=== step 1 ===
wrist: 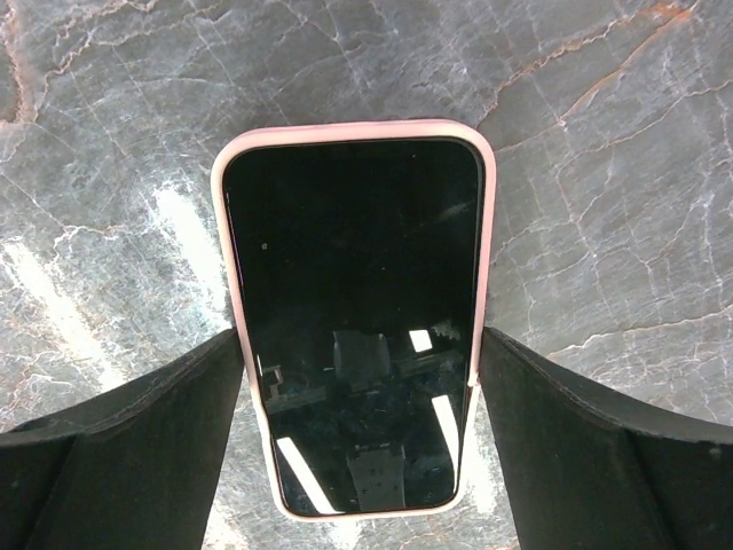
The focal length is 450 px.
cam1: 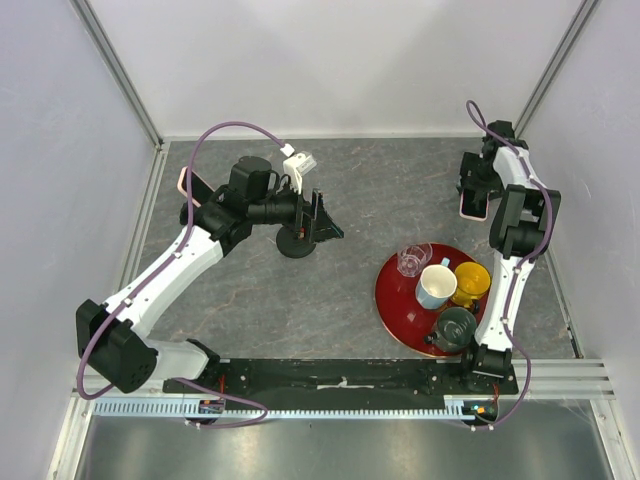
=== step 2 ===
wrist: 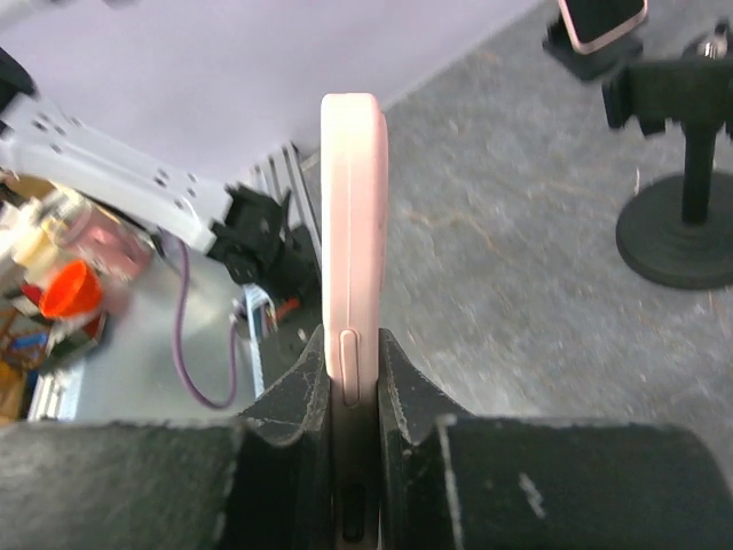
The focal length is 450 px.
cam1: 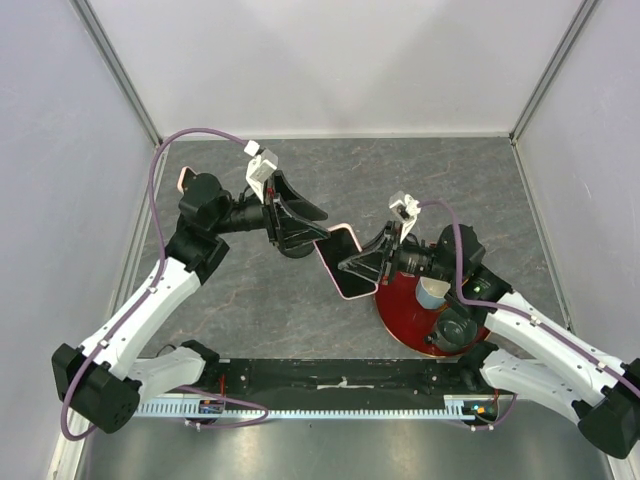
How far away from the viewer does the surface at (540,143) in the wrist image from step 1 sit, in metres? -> 0.127 m
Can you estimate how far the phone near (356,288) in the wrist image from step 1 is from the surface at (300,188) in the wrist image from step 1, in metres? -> 0.034 m
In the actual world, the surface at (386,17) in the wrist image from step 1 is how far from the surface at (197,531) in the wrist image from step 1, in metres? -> 0.135 m
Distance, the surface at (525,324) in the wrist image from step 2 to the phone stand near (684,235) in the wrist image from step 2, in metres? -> 0.143 m
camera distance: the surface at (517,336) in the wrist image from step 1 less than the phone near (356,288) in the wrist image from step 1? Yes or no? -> no
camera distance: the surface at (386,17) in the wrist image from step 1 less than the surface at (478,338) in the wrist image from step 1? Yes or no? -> yes
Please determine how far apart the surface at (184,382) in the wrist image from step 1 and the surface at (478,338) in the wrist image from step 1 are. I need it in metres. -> 0.089 m
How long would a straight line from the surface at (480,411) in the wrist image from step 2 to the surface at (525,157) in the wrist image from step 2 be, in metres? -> 0.288 m
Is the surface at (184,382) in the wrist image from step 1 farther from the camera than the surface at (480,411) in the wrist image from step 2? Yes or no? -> no
